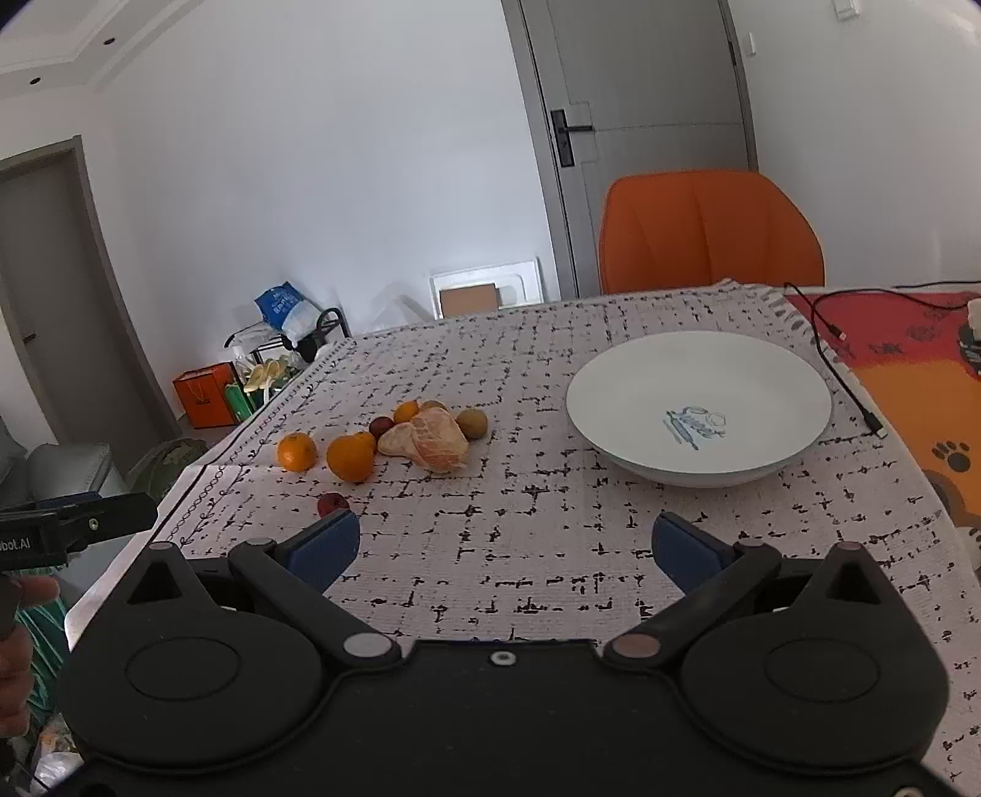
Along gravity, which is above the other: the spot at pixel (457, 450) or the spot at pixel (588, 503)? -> The spot at pixel (457, 450).
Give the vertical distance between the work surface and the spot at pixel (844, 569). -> 5.5 inches.
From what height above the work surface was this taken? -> 8.4 inches.
